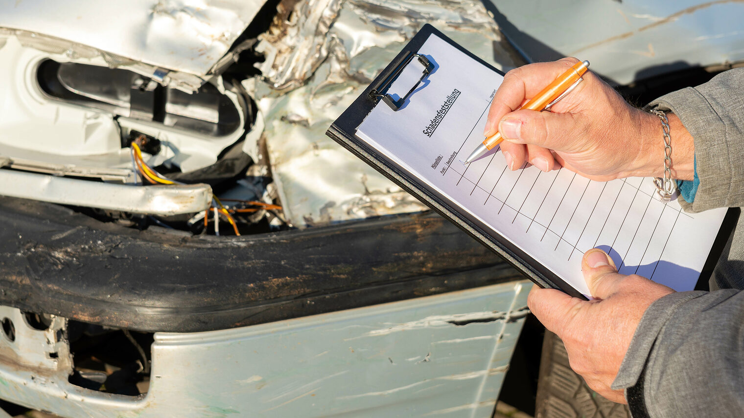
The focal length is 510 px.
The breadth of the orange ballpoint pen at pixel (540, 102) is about 0.5 inches.
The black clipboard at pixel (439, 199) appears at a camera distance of 14.0 inches.
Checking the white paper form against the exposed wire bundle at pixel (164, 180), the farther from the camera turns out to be the exposed wire bundle.
